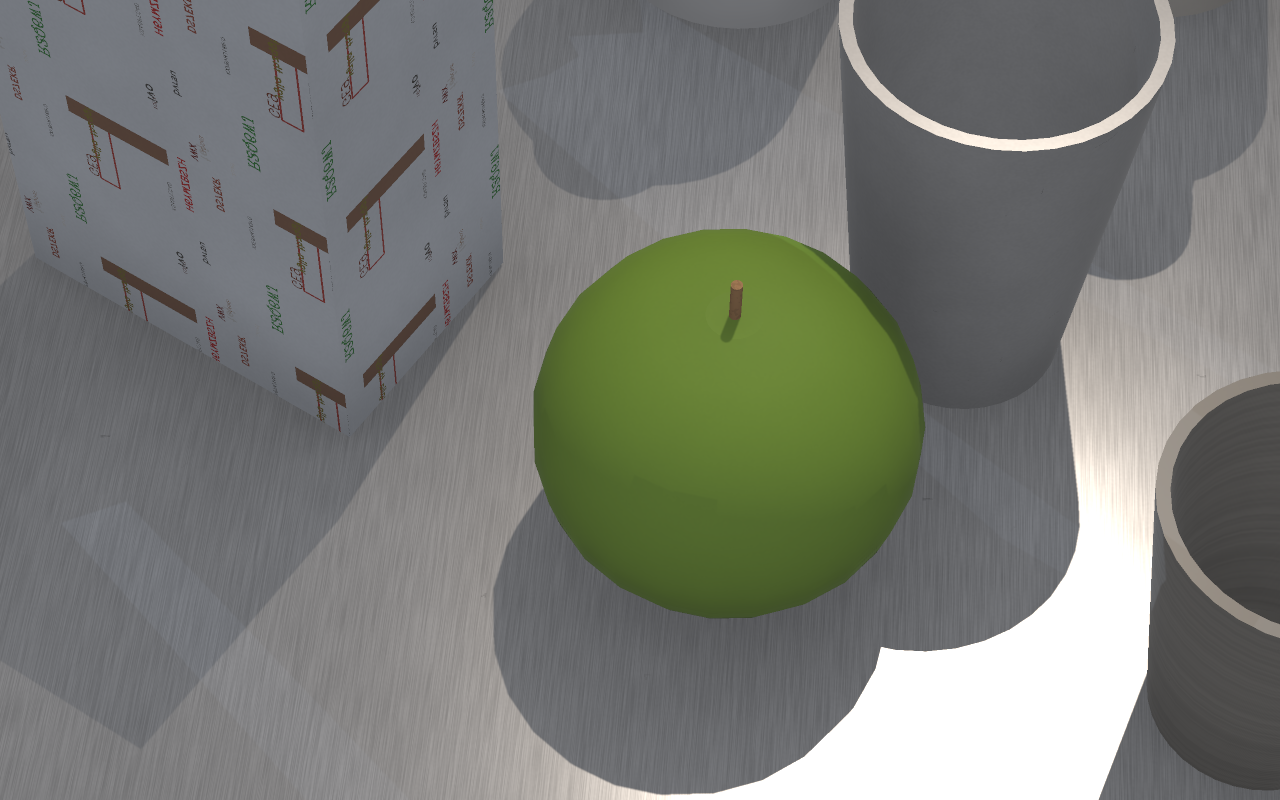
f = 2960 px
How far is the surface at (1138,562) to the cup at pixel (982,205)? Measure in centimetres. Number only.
10.1
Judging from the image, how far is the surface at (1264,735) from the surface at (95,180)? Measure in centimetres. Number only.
28.2
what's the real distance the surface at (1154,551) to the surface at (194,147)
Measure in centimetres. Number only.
21.7
